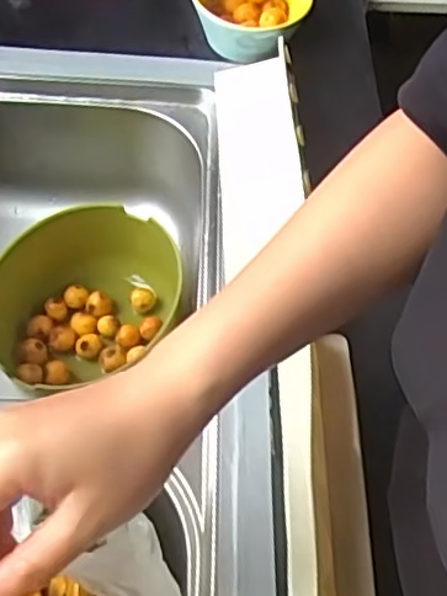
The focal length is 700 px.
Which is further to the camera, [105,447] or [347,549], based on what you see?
[347,549]

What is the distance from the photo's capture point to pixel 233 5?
72.2 centimetres

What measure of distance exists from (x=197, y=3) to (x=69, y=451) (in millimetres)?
519

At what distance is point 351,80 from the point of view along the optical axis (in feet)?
2.441

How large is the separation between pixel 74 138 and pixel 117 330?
211 millimetres

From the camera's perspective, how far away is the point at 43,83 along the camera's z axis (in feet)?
2.249

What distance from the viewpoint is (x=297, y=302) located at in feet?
1.093

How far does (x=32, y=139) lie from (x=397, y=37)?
0.479 m

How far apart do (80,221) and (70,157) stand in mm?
97

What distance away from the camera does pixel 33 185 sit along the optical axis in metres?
0.794

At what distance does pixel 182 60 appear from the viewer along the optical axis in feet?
2.332

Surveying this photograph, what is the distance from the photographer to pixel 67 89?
69.0cm

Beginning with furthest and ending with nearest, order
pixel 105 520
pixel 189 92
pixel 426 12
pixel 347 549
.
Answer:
pixel 426 12
pixel 189 92
pixel 347 549
pixel 105 520

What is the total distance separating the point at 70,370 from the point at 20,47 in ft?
1.081

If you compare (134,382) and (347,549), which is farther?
(347,549)

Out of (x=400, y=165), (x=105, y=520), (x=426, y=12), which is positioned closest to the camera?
(x=105, y=520)

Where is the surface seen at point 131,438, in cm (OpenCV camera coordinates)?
(-3.9, 5.8, 30.2)

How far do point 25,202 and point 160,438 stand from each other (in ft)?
1.780

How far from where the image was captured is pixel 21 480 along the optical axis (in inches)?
11.24

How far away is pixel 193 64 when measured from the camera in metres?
0.710

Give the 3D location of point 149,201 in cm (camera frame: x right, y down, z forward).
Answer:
(-8.4, -11.0, 79.0)

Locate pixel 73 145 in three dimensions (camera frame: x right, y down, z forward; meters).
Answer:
(-0.163, -0.165, 0.753)

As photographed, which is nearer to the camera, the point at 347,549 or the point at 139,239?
the point at 347,549
